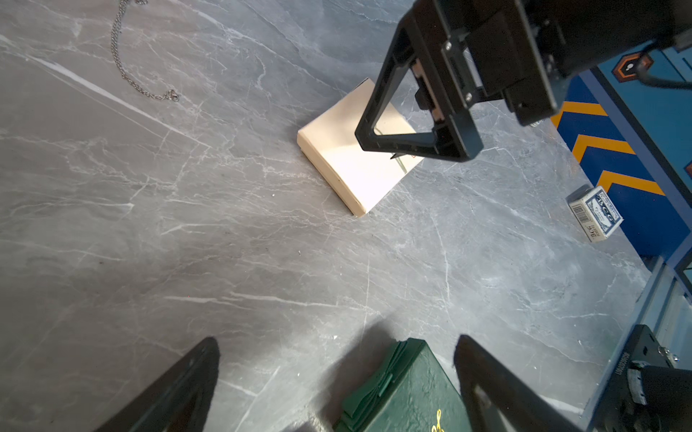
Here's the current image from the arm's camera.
sideways and up-down fingertip shift to the beige box seen at (359, 173) ... right: 1.7 centimetres / up: 2.1 centimetres
the beige box seen at (359, 173) depth along approach from the jaw tips ... 13.7 centimetres
